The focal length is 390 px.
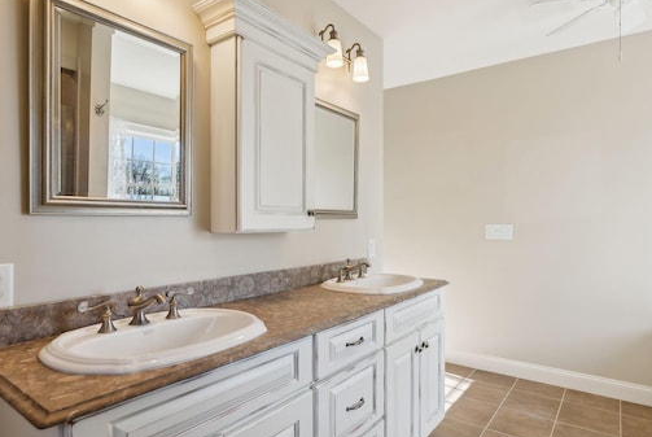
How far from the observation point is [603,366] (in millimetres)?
2582

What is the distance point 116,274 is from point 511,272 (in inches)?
107

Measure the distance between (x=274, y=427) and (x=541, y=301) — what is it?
2.47 meters

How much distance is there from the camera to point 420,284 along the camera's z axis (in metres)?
1.97

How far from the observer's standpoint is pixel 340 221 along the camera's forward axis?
7.51ft

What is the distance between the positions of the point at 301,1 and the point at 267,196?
1.08 metres

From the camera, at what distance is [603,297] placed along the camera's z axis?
8.47 feet

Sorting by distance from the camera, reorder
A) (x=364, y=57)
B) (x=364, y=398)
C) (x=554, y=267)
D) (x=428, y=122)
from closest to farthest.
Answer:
(x=364, y=398) < (x=364, y=57) < (x=554, y=267) < (x=428, y=122)

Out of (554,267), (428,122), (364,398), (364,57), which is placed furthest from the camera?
(428,122)

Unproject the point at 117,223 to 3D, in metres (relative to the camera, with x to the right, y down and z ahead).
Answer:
(-0.68, 0.02, 1.32)

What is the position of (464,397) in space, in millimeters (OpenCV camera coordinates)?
(983, 1258, 2642)

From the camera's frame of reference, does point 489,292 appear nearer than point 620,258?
No

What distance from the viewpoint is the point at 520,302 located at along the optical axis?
9.58 ft

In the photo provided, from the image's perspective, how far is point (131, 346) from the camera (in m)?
1.17

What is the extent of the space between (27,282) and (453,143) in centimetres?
296

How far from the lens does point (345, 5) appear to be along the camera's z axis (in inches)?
87.8

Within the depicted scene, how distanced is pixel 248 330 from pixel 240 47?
1.05 metres

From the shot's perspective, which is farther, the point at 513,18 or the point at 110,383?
the point at 513,18

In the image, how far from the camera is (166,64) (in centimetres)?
144

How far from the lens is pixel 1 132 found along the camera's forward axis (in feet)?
3.62

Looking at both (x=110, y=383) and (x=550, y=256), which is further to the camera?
(x=550, y=256)

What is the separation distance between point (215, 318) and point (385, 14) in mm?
1992

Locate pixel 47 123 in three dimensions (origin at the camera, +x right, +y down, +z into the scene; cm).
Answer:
(-78, -27, 115)
